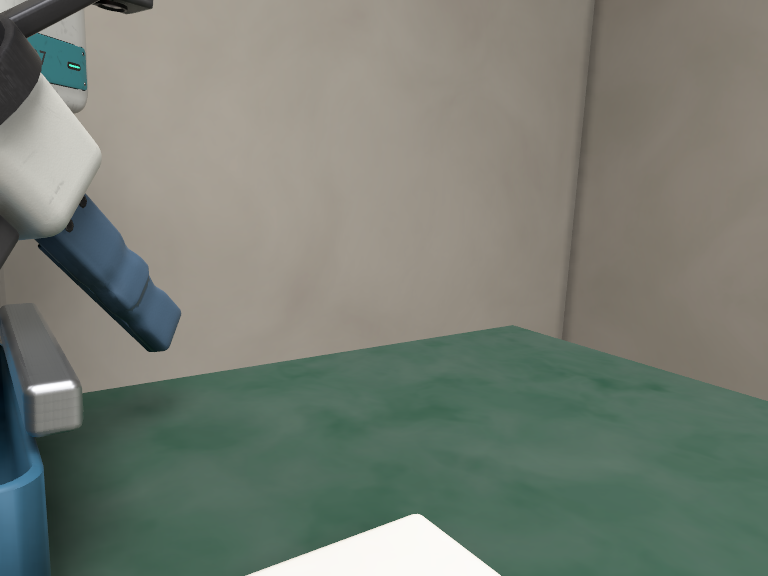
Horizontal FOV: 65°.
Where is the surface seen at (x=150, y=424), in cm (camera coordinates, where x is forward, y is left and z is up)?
(27.3, 10.6, -6.2)

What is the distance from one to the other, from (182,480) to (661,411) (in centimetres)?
23.8

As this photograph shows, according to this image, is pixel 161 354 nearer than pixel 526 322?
Yes

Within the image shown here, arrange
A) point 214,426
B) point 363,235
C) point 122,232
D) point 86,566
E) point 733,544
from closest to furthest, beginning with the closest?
point 86,566 → point 733,544 → point 214,426 → point 122,232 → point 363,235

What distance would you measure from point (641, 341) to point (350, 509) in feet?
5.680

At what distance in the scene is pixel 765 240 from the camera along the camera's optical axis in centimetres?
146.7

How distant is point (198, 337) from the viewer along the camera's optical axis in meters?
1.271

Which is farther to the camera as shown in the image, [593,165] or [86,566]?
[593,165]

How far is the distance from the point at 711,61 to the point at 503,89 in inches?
20.74

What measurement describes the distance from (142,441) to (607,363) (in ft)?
0.940

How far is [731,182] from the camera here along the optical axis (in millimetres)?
1522

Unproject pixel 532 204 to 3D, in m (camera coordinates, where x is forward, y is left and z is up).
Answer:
(1.798, -0.447, 0.251)

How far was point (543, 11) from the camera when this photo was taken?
5.532 ft

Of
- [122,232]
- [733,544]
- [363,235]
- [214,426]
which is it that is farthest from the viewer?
[363,235]

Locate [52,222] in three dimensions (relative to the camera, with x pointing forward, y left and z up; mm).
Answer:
(192, 106, 21)

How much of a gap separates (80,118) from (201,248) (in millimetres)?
324

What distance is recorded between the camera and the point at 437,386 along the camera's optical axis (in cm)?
33.7

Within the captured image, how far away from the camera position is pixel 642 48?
168.9cm

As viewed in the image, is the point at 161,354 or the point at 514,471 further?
the point at 161,354

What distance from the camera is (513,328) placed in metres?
0.477

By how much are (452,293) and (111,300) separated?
57.67 inches

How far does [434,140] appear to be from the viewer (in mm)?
1543

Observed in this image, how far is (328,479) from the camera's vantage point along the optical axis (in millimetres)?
230
